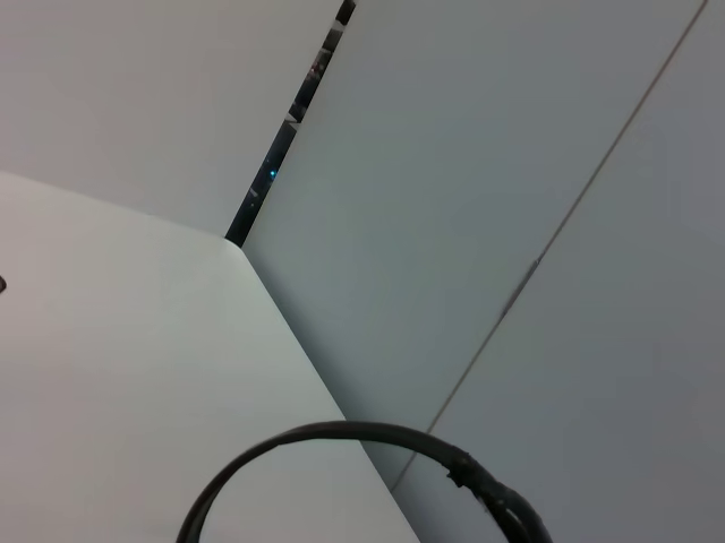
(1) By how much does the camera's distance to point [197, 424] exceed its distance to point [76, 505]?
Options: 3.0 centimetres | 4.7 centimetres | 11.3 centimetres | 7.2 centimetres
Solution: 11.3 centimetres
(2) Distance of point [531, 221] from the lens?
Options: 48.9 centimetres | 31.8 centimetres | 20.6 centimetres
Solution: 48.9 centimetres
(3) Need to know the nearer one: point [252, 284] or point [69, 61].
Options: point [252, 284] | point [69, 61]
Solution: point [69, 61]
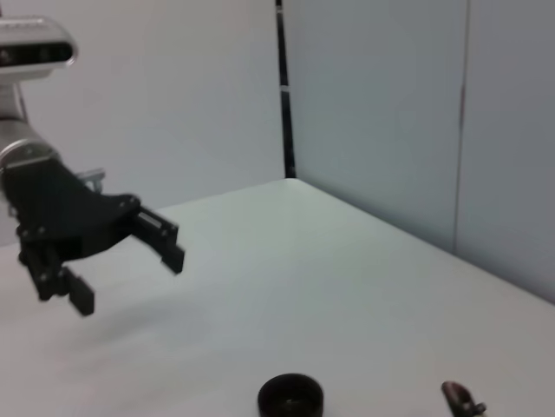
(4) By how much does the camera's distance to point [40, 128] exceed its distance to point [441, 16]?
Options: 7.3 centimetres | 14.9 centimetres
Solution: 14.9 centimetres
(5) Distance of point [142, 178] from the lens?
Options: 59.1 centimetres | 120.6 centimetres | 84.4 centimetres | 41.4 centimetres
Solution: 84.4 centimetres
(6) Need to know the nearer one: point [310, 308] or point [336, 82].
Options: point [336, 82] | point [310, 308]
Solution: point [310, 308]
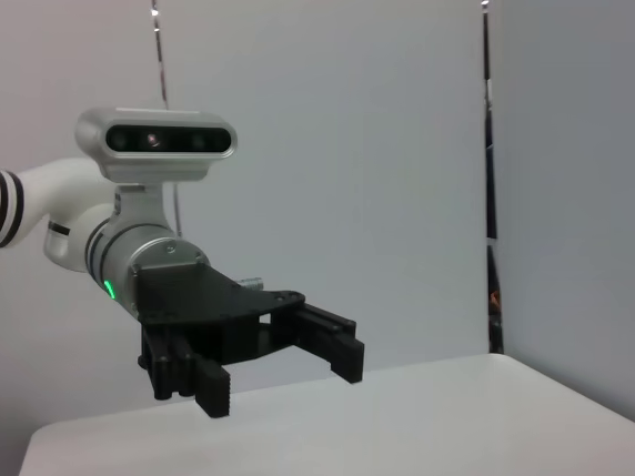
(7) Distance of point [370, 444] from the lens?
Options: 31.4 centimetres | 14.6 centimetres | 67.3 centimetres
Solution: 67.3 centimetres
